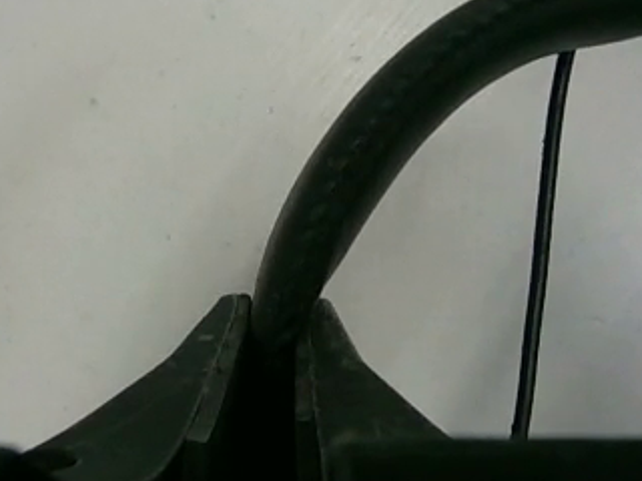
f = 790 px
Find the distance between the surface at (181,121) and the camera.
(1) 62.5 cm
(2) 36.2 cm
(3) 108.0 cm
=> 2
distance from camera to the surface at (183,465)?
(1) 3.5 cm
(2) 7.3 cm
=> 2
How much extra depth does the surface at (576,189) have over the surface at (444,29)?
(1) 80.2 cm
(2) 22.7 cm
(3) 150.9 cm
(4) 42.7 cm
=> 2
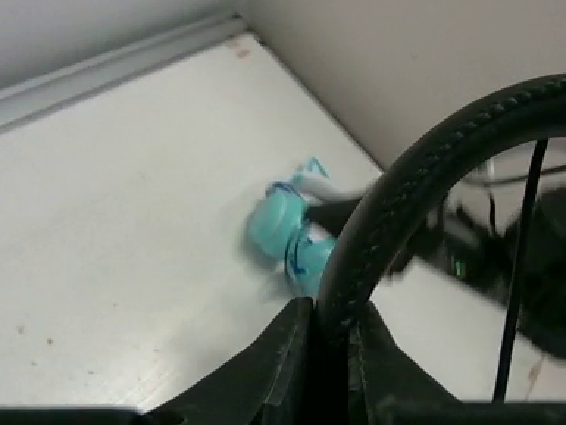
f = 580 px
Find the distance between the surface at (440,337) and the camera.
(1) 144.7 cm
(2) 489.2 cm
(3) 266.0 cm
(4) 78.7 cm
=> 4
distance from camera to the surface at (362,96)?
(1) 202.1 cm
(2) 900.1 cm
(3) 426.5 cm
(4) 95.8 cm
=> 4
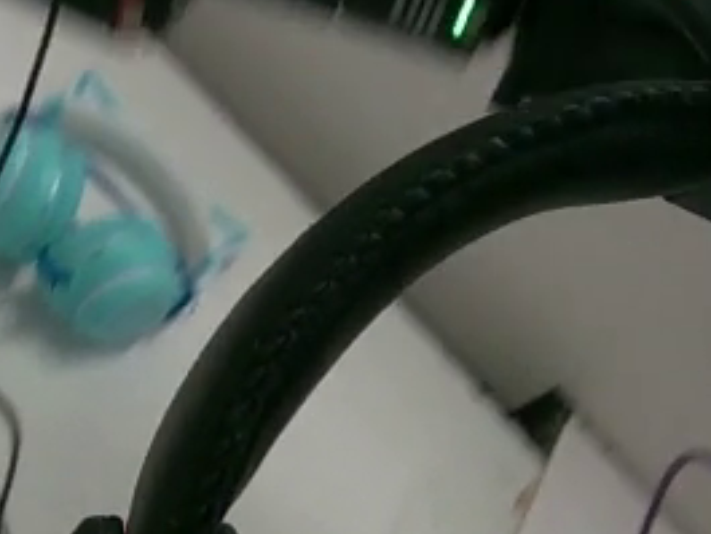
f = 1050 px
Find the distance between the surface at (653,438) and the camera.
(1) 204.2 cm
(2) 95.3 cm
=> 2
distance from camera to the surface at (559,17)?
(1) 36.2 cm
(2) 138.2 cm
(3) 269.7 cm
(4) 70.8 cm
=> 1
